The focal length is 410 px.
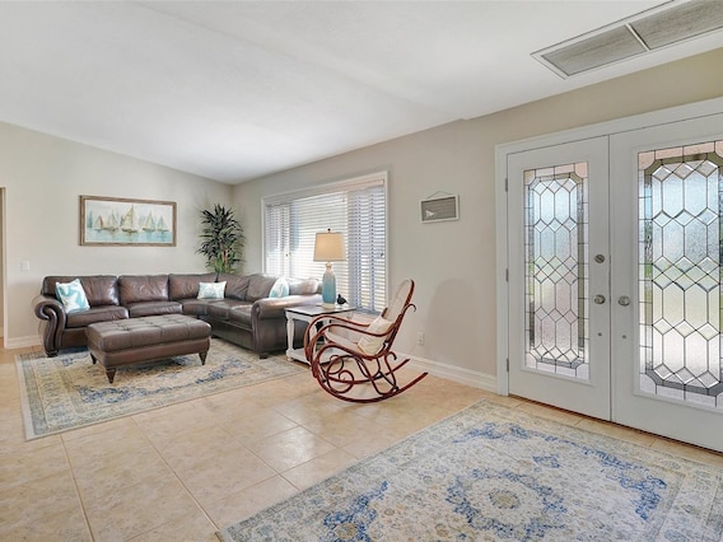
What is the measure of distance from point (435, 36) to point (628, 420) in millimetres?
2814

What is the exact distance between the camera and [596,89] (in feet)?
9.77

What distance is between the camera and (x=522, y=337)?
3.39m

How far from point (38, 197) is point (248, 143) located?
3082 mm

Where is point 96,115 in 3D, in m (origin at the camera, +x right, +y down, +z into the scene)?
(-3.06, -1.79, 4.71)

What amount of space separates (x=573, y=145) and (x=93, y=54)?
3885 mm

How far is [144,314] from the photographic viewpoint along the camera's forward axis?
5.55m

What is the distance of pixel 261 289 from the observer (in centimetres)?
585

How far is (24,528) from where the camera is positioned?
1.81 meters

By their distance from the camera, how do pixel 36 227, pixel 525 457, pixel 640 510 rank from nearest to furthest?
1. pixel 640 510
2. pixel 525 457
3. pixel 36 227

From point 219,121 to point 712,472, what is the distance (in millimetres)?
4970

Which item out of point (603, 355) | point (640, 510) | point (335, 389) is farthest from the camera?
point (335, 389)

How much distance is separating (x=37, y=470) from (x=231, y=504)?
122 centimetres

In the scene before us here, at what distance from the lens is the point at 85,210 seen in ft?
19.5

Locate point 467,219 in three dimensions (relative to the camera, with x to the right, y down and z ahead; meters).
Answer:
(0.97, -0.47, 3.77)

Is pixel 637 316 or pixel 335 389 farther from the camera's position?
pixel 335 389

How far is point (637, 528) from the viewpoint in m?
1.84

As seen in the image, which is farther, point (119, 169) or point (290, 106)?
point (119, 169)

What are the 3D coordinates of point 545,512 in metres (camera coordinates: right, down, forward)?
(0.86, 1.13, 1.95)

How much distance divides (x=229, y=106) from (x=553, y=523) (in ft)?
13.7

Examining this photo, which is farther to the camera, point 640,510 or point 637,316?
point 637,316

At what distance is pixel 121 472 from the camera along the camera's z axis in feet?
7.49

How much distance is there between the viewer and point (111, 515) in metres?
1.91
